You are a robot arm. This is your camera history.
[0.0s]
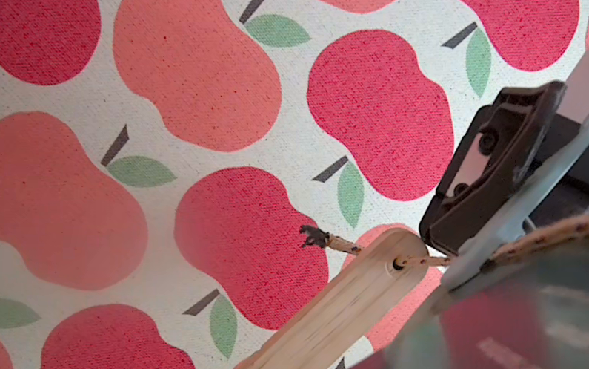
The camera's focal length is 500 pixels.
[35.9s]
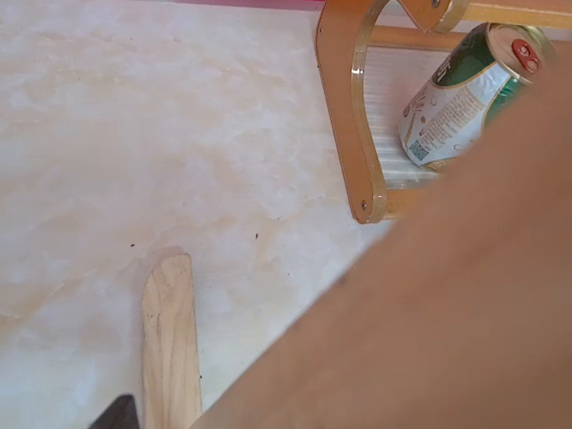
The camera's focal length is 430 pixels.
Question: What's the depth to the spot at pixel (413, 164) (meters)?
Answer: 0.352

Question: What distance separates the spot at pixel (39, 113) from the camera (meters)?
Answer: 0.310

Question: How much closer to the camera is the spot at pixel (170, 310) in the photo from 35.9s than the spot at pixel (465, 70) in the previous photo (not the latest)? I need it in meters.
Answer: 0.320

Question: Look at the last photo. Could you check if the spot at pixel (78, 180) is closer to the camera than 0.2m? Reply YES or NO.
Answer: NO

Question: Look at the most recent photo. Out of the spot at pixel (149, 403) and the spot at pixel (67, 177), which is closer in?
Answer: spot at pixel (149, 403)

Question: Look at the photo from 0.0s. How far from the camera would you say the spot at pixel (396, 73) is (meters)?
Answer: 0.581

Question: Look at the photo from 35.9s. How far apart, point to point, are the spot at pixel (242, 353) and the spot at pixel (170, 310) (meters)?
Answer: 0.049

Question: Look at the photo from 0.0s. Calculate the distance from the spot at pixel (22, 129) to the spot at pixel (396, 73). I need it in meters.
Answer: 0.397

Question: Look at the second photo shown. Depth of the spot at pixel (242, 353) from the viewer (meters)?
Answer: 0.271

